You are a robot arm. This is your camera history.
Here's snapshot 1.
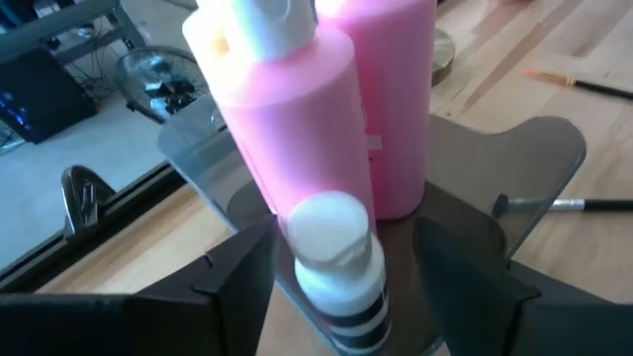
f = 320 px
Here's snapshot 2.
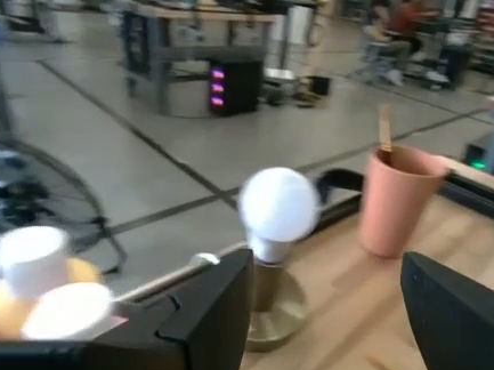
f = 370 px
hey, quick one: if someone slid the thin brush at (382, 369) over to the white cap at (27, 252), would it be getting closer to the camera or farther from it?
closer
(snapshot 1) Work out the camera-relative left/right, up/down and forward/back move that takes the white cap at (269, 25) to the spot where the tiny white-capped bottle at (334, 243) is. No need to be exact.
right 0.02 m; down 0.06 m; forward 0.01 m
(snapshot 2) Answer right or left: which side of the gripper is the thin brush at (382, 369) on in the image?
right
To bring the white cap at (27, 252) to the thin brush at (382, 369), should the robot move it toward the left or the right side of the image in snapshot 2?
right
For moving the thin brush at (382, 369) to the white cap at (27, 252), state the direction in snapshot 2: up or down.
up
